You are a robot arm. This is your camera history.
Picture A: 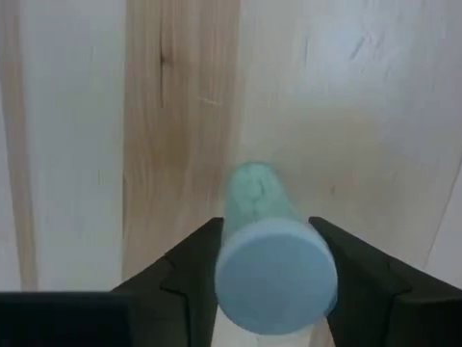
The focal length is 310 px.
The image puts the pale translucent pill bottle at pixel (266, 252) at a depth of 0.07 metres.
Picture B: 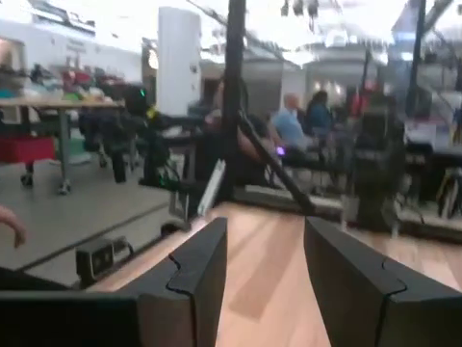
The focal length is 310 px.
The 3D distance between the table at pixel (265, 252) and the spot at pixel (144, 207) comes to 2.71 metres.
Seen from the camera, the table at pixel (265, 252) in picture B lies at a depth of 0.57 metres.
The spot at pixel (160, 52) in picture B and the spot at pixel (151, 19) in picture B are 0.70 metres apart.
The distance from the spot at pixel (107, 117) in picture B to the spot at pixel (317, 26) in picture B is 3.78 metres.
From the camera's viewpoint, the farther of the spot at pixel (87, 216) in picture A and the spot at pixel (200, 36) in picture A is the spot at pixel (87, 216) in picture A.
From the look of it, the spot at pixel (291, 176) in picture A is 0.12 metres from the camera.
